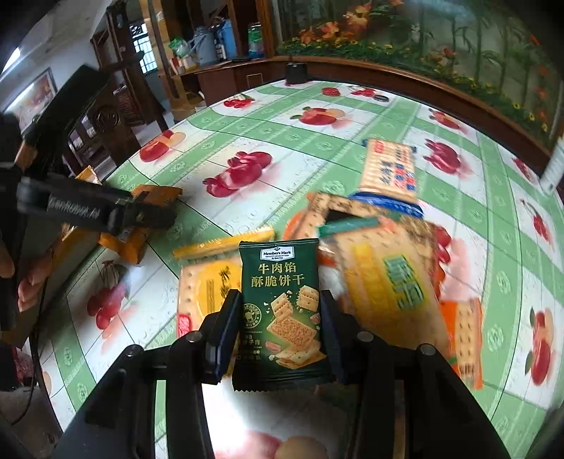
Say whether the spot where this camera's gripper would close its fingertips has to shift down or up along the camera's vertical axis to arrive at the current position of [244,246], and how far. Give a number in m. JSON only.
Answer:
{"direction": "up", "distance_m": 0.031}

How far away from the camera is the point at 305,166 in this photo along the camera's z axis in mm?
228

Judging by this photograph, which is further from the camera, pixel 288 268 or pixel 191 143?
pixel 191 143

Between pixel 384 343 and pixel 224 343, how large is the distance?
63 millimetres

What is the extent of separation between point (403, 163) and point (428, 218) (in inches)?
2.42

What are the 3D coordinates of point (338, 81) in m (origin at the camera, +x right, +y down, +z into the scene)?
(0.151, -0.402, 0.437)

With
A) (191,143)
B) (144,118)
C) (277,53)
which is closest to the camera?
(191,143)

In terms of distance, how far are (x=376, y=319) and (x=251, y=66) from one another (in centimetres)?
148.9

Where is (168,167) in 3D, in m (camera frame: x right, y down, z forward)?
(-0.160, -0.102, 0.272)

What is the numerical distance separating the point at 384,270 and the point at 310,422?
0.326 feet

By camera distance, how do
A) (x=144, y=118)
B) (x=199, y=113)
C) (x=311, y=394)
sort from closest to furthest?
(x=311, y=394) → (x=199, y=113) → (x=144, y=118)

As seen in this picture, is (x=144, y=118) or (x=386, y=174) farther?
(x=144, y=118)

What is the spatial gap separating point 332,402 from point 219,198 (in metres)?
0.201

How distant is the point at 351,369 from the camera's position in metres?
0.065

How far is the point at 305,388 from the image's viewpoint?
4.21 inches

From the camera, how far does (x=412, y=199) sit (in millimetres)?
157

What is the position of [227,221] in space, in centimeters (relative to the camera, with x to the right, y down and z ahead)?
(-4.7, -1.5, 19.3)

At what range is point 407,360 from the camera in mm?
63

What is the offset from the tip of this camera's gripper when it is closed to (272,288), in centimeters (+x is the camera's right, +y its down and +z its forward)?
(-0.5, -0.9, -1.1)

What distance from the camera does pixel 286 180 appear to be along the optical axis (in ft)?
0.708

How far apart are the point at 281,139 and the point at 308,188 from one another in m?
0.109

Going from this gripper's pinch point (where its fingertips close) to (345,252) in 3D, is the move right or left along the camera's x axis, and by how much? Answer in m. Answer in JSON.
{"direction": "right", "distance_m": 0.036}

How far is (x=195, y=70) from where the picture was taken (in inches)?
47.61

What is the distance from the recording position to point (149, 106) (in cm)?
57.5

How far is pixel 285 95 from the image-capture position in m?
0.397

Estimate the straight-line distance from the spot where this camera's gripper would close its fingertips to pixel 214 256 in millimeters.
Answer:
57

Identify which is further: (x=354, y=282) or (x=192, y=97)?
(x=192, y=97)
